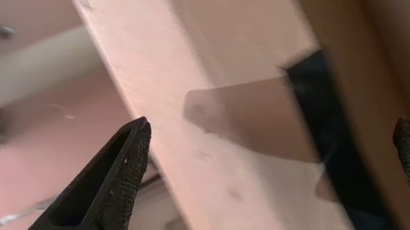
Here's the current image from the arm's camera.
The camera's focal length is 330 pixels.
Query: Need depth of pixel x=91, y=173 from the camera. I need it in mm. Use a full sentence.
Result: Looking through the camera, pixel x=91, y=173 is about 89 millimetres away.
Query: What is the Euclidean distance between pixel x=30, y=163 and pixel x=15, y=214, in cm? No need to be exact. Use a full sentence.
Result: The distance separating pixel x=30, y=163 and pixel x=15, y=214 is roughly 22 centimetres.
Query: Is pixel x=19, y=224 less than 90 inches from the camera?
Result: yep
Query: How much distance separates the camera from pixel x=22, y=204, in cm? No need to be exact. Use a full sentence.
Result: Seen from the camera, pixel x=22, y=204 lies at a depth of 146 centimetres.
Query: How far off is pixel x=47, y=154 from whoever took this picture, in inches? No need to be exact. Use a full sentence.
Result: The camera sees pixel x=47, y=154 at a depth of 59 inches.
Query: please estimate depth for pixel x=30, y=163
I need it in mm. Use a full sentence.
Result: In this image, the depth of pixel x=30, y=163 is roughly 1492 millimetres.
